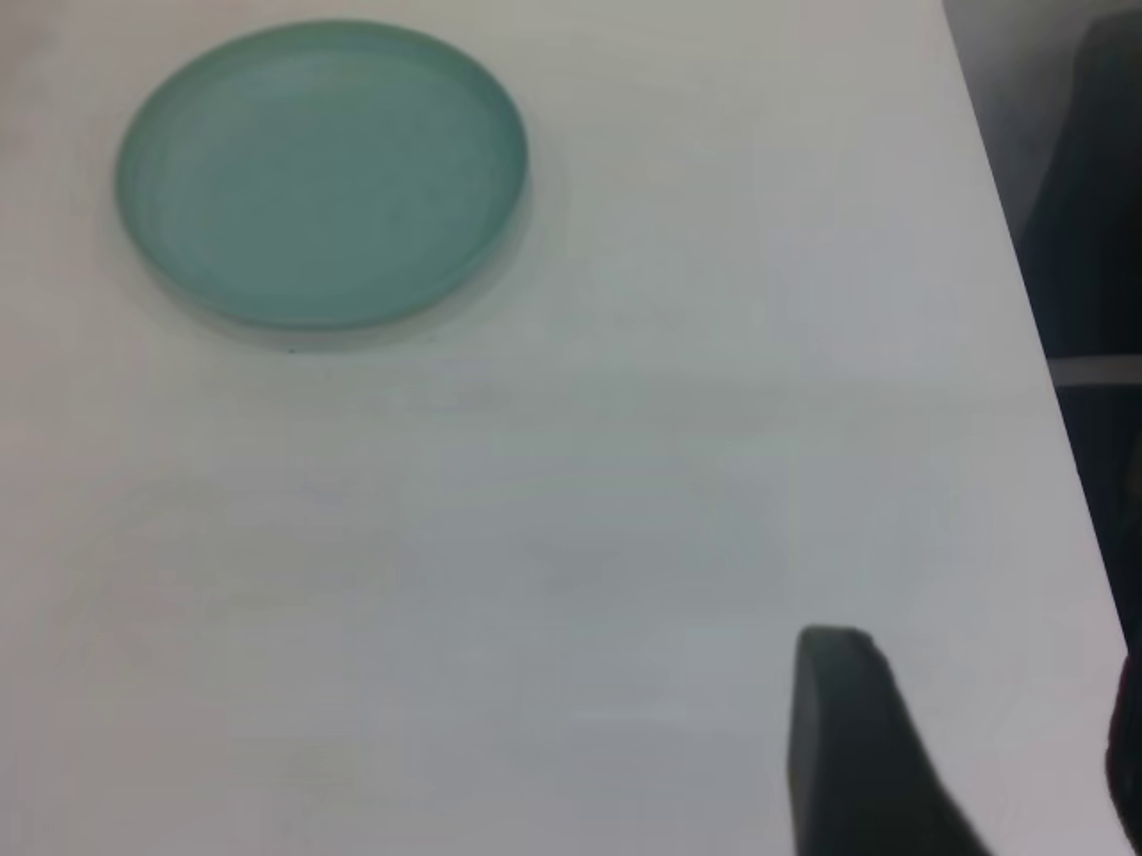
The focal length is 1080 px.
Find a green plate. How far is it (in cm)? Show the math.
Pixel: (323, 173)
Edges: (116, 174), (523, 174)
Size in the image = 523 - 116 = 407 px
Actual size ≈ 20.3 cm
Depth = focal length × actual size / size in the image = 1080 × 20.3 / 407 = 53.9 cm
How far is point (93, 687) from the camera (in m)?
0.427
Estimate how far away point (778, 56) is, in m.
0.625
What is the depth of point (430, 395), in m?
0.502
